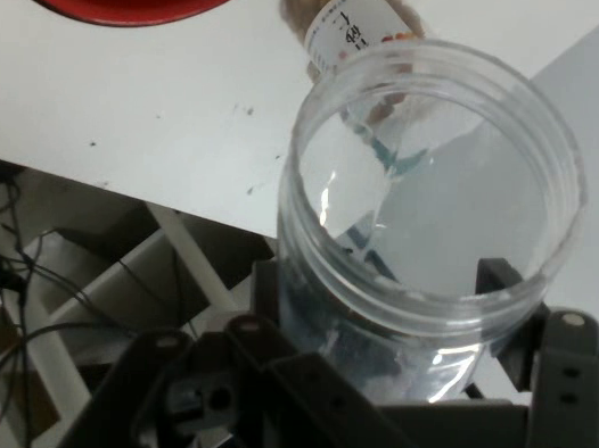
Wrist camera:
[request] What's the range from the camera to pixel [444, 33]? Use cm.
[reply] about 58.6cm
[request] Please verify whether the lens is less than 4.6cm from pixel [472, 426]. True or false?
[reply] false
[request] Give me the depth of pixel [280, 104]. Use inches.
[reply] about 20.5in
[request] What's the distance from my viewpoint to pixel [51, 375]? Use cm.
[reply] about 82.9cm
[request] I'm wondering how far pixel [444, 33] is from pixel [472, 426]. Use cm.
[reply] about 51.9cm
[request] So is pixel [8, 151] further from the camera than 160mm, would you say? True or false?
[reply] true
